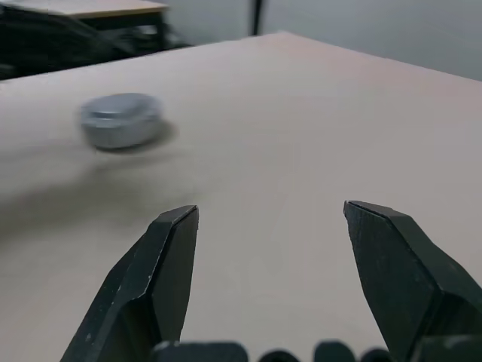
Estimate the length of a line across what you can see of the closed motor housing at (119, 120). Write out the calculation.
Actual size ≈ 8.6 cm
Edge pixels: (81, 127), (161, 114)
Size in pixels = √((161 - 81)² + (127 - 114)²) = 81 px
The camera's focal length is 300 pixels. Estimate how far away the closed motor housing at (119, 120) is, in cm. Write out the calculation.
Depth = focal length × actual size / size in pixels = 300 × 8.6 / 81 = 31.9 cm
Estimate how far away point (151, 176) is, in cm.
27.9
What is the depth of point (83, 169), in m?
0.287
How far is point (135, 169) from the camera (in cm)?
28.8
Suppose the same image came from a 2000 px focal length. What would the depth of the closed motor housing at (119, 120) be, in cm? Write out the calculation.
Depth = focal length × actual size / size in pixels = 2000 × 8.6 / 81 = 212.3 cm
